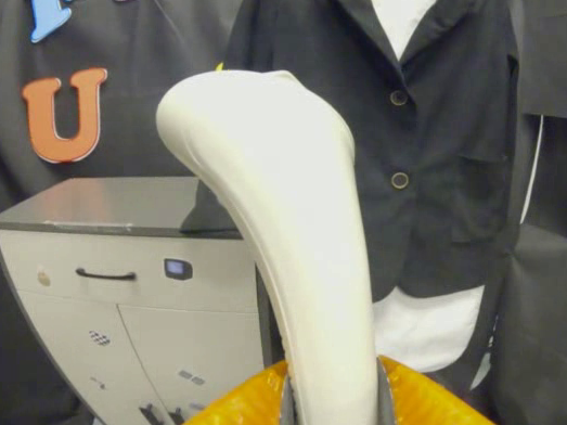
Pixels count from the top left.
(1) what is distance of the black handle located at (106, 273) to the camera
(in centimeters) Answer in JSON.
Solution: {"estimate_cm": 48.8}
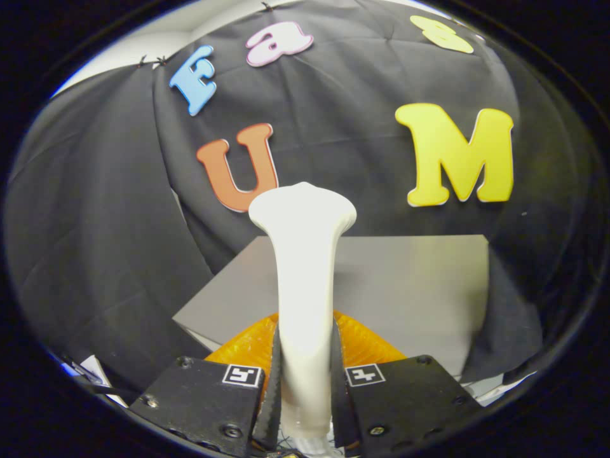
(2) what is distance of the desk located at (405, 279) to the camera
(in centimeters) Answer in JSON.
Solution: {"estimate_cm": 22.3}
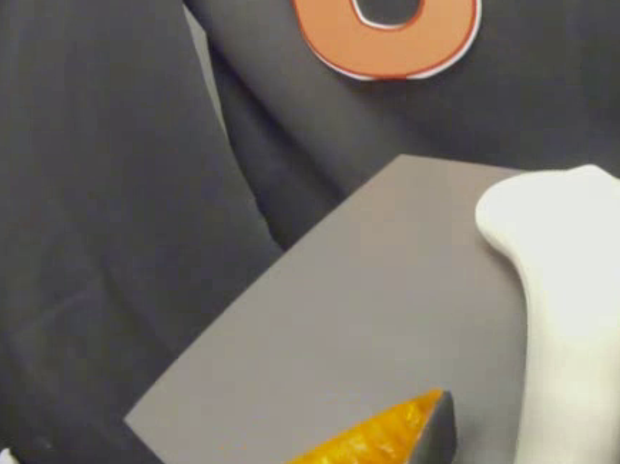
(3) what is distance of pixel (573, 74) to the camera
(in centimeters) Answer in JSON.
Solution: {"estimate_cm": 28.8}
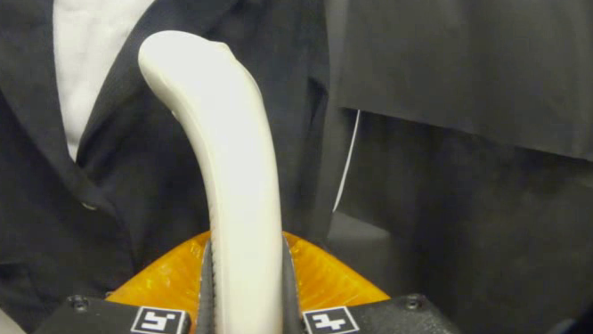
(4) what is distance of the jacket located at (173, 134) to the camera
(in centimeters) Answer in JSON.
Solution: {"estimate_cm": 20.4}
